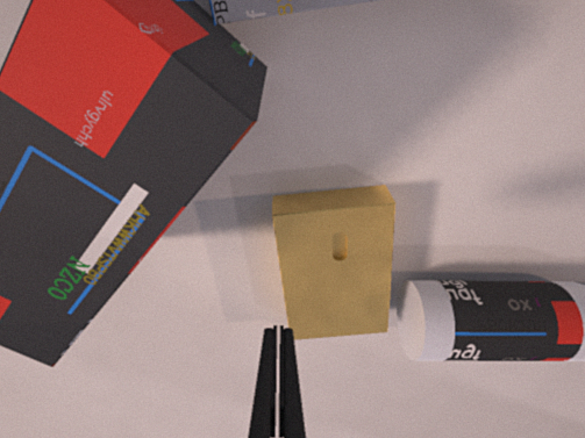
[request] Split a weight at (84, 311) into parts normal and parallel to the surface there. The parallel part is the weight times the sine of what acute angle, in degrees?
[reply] 0 deg
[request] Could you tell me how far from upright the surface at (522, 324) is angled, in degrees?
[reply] 49 deg
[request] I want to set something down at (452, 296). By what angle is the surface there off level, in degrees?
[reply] 80 deg
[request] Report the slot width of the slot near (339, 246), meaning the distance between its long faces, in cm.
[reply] 0.7 centimeters
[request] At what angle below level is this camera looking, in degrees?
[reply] 59 deg
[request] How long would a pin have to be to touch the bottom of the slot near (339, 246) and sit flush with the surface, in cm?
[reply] 0.3 centimeters
